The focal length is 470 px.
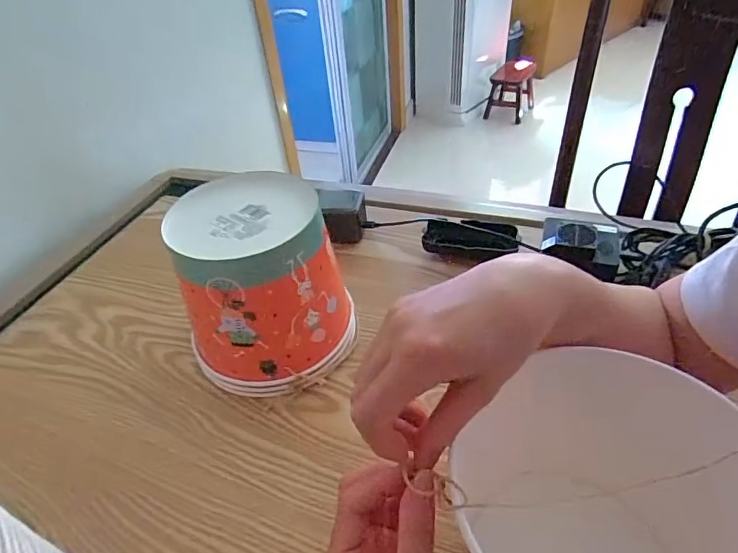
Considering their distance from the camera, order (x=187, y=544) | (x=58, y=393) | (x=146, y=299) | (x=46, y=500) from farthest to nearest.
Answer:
(x=146, y=299), (x=58, y=393), (x=46, y=500), (x=187, y=544)

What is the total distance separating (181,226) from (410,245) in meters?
0.287

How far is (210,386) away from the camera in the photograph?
447 mm

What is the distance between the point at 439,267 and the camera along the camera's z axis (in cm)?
55.5

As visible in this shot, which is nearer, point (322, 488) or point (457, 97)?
point (322, 488)

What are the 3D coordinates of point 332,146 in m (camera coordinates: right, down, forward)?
(-0.185, -0.663, 2.398)

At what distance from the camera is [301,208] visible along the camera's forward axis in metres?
0.399

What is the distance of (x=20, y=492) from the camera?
397 mm

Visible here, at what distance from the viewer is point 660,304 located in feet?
1.193

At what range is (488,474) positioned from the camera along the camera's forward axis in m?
0.370

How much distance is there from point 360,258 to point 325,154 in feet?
6.438

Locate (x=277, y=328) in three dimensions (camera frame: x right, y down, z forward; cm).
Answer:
(-7.6, 4.3, 39.4)

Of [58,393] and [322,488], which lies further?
[58,393]

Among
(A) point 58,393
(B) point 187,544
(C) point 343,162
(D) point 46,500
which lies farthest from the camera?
(C) point 343,162

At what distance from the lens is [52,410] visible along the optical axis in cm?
44.6

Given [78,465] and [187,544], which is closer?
[187,544]

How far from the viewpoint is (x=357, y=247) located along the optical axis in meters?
0.594

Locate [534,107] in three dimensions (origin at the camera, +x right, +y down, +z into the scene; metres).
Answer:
(0.931, -0.951, 2.652)

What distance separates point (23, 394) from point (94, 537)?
192mm

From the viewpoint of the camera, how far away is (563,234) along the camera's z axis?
496mm

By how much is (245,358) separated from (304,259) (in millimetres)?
104

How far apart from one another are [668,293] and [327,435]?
298 mm

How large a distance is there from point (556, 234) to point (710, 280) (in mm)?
193
